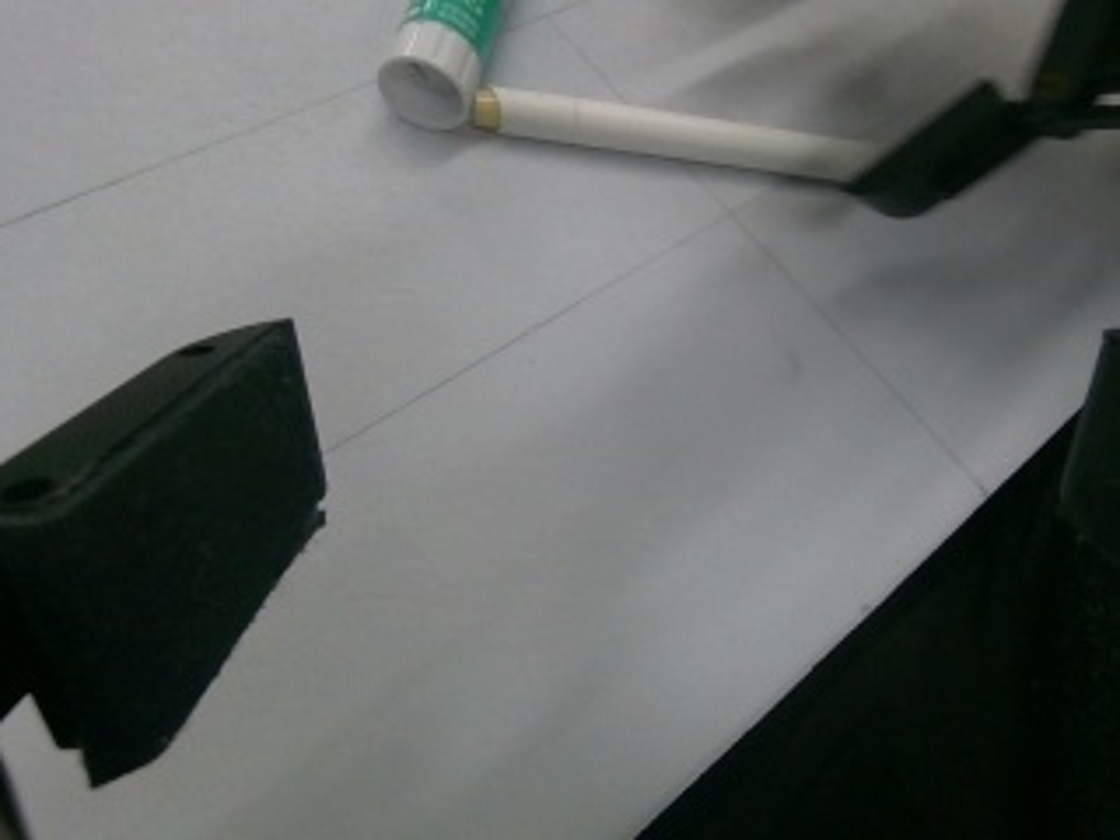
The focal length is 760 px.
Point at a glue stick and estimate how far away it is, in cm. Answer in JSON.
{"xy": [442, 54], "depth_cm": 19.9}
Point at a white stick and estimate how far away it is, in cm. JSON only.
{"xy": [530, 113], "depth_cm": 21.7}
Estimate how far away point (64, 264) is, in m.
0.179
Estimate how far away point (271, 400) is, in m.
0.079
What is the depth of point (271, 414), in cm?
7.9
